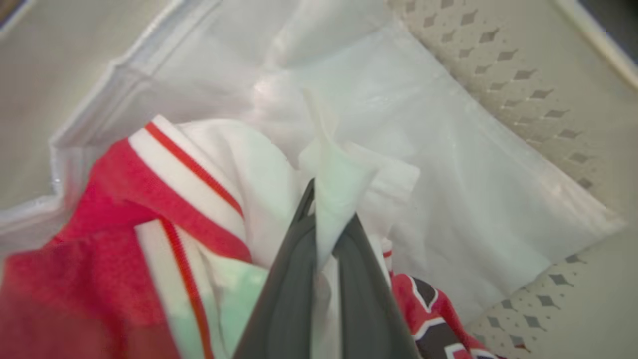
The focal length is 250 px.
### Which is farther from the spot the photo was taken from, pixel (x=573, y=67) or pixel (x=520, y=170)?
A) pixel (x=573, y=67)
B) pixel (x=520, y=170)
B) pixel (x=520, y=170)

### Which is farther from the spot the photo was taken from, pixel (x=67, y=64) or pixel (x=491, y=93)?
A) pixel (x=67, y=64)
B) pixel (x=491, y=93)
A) pixel (x=67, y=64)

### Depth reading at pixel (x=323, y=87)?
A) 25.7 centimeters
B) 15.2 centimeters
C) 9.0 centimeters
B) 15.2 centimeters

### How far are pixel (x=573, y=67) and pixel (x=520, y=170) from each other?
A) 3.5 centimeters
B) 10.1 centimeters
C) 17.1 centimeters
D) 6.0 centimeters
D) 6.0 centimeters

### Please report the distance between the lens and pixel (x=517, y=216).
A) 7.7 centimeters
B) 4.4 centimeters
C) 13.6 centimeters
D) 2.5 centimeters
C) 13.6 centimeters

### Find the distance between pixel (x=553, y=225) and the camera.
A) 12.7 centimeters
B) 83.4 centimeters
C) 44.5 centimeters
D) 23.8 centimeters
A) 12.7 centimeters

